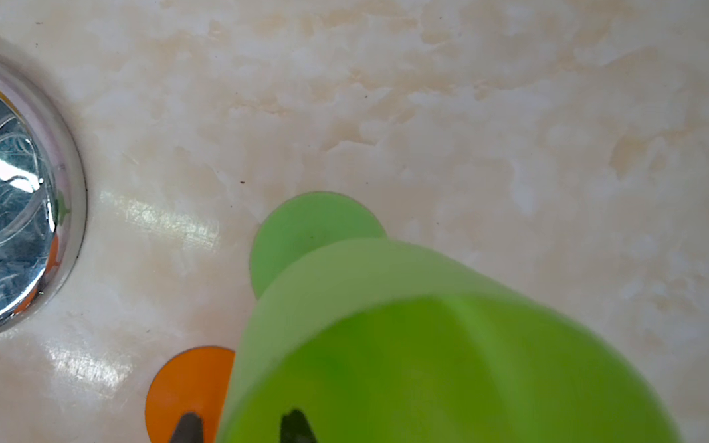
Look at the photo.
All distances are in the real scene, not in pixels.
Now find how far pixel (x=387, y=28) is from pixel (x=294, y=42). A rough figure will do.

Roughly 2 inches in a straight line.

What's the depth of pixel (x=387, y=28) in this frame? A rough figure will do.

9 inches from the camera.

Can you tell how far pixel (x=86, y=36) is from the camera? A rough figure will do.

About 8 inches.

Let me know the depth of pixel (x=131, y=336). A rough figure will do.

Looks like 9 inches.

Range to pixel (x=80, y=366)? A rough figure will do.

I'd estimate 9 inches.

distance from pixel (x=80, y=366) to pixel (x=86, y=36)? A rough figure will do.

It comes to 7 inches.

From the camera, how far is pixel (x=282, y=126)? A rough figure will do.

About 9 inches from the camera.

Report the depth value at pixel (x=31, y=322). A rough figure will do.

Pixel (x=31, y=322) sits about 9 inches away.

